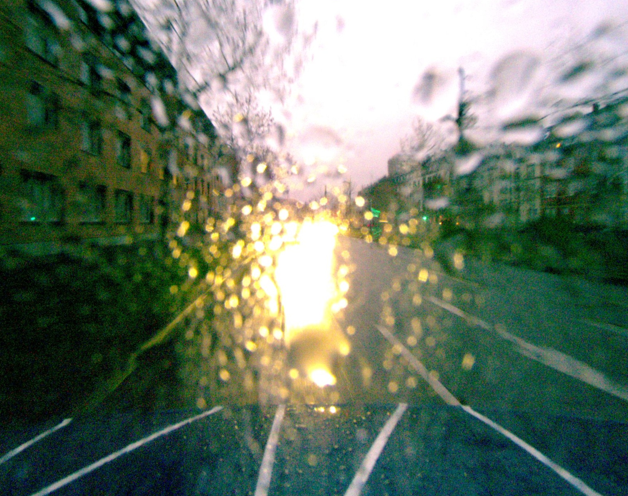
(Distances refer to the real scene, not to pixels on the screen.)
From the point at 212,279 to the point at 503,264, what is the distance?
9.62 metres

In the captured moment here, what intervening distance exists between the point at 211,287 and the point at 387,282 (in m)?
4.70

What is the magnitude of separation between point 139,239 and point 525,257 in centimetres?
2160

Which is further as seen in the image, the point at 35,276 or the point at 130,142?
the point at 130,142

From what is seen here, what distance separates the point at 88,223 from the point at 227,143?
29.9 feet

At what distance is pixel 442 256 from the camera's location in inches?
667

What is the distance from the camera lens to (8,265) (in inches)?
431

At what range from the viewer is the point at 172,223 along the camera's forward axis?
30242 millimetres

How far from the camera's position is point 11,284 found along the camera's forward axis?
26.2 feet

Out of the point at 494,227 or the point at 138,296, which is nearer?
the point at 138,296

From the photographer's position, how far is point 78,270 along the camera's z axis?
34.0 ft

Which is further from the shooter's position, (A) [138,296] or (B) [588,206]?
(B) [588,206]

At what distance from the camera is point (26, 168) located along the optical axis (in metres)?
12.3

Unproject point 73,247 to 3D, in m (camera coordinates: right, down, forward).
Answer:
(-11.11, -0.02, 15.50)

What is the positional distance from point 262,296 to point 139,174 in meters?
19.2

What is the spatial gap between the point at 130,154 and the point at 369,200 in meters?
22.4

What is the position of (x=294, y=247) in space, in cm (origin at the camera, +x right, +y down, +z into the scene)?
(-140, -4, 2282)

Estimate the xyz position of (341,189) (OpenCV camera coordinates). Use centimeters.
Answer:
(341, -795, 4838)

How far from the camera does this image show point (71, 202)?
50.1 feet

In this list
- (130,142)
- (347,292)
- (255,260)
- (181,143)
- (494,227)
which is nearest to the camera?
(347,292)

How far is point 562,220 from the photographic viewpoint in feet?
181

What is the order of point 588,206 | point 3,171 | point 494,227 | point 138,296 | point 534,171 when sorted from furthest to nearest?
point 494,227 → point 534,171 → point 588,206 → point 3,171 → point 138,296

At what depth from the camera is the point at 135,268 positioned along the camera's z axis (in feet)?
37.0
